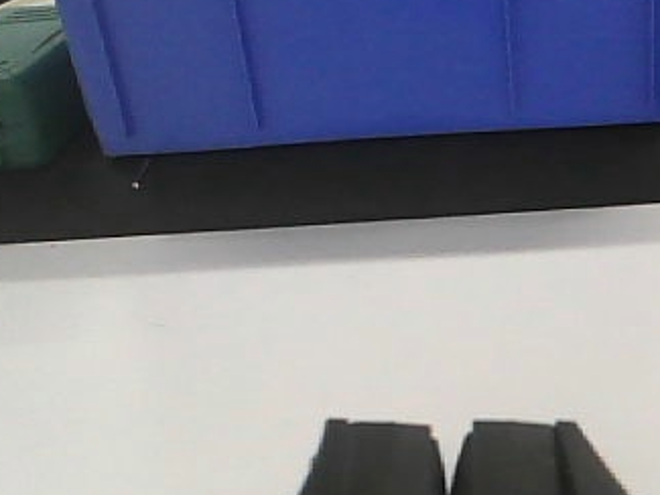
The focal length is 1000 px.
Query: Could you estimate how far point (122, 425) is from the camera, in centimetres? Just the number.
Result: 53.4
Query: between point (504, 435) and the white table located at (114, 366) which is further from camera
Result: white table located at (114, 366)
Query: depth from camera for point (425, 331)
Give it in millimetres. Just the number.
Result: 576
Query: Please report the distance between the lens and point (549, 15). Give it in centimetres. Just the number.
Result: 68.4
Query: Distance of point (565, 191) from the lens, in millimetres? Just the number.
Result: 699
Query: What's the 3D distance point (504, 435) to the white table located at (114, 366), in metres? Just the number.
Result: 0.505
